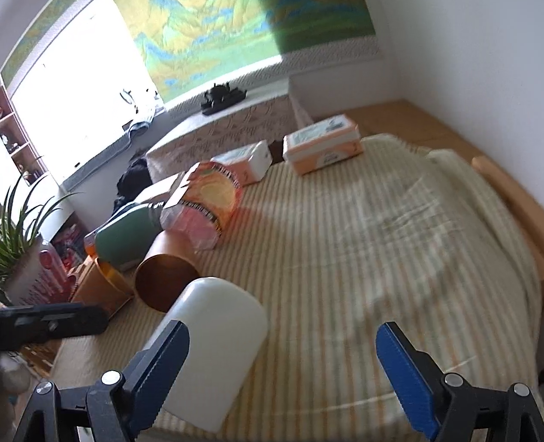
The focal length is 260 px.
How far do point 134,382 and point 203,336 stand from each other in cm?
9.2

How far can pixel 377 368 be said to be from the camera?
0.488 feet

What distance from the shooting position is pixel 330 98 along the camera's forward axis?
61.77 inches

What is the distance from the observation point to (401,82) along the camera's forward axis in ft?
4.628

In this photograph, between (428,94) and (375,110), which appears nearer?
(428,94)

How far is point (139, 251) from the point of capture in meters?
0.344

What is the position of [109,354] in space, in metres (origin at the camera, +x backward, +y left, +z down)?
(-0.242, 0.198, 0.152)

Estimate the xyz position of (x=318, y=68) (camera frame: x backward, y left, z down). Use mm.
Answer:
(-1454, -277, -969)

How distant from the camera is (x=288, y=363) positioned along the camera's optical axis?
177 millimetres

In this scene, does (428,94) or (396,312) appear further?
(428,94)

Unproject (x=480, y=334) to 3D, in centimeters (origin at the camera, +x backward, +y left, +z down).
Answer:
(-12.6, -14.2, 7.3)

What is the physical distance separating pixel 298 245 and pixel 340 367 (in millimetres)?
142

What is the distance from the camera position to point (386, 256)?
219mm

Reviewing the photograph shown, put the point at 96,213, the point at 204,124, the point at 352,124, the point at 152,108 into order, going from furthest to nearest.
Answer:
the point at 96,213 > the point at 152,108 > the point at 204,124 > the point at 352,124

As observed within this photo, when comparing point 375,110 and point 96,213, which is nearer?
point 375,110

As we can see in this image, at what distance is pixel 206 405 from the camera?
0.135 meters

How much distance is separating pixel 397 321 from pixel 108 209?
8.466 ft

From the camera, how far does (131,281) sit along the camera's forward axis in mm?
338

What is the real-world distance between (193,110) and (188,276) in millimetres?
1656

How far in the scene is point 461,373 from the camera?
4.44 inches

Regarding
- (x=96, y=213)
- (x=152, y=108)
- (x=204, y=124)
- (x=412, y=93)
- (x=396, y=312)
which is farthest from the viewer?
(x=96, y=213)

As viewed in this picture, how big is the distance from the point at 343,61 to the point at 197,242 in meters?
1.597

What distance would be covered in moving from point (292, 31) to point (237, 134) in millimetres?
892
